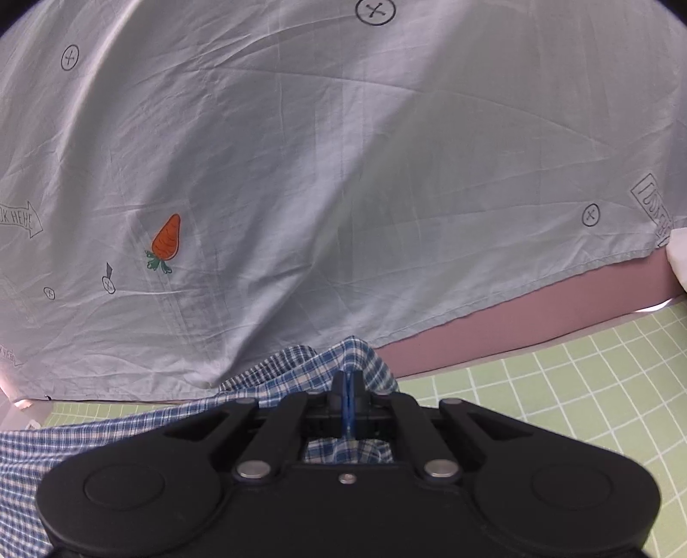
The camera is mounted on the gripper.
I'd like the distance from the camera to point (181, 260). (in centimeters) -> 27.9
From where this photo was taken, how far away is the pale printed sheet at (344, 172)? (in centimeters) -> 22.9
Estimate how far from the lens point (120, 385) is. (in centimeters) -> 39.5
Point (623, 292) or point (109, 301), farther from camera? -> point (109, 301)
